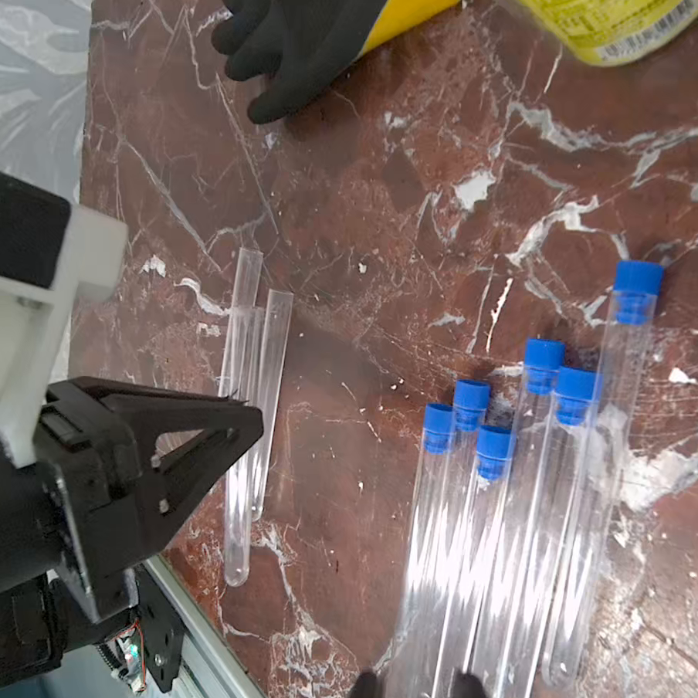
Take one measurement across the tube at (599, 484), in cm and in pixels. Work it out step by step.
True size ≈ 16.0 cm
Endpoints: (559, 687), (643, 262)
Size in the image = √((643 - 559)² + (687 - 262)²) = 433 px
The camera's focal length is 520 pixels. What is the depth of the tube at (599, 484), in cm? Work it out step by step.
Depth = focal length · true size / size in the image = 520 · 16.0 / 433 = 19.2 cm
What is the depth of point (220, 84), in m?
0.379
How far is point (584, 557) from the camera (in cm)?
20.8
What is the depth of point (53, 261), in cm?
18.1
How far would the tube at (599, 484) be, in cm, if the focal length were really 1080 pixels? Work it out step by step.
Depth = focal length · true size / size in the image = 1080 · 16.0 / 433 = 39.9 cm
